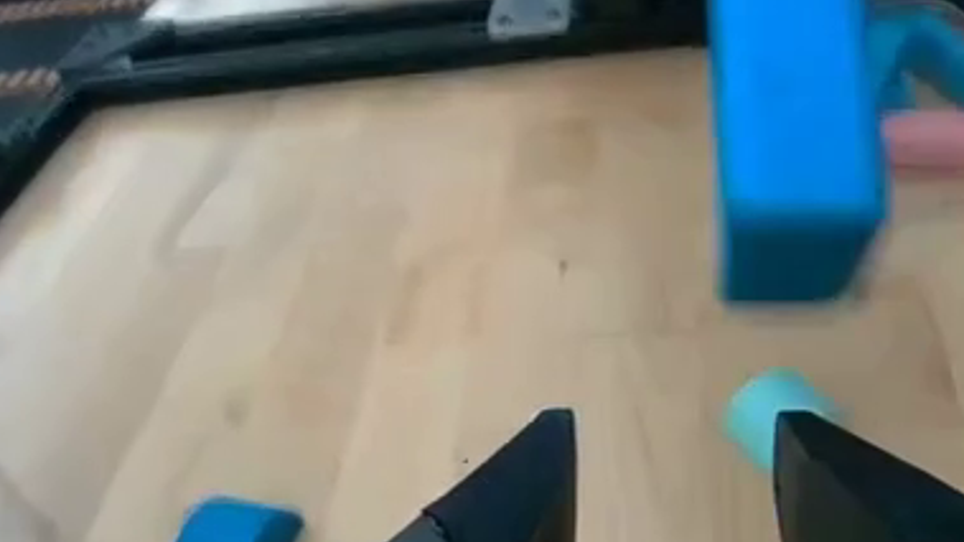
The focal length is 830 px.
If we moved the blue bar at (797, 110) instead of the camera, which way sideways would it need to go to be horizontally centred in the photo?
left
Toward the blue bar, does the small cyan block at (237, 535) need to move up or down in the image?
up
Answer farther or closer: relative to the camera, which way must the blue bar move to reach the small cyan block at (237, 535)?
farther
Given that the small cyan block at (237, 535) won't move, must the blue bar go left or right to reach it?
left
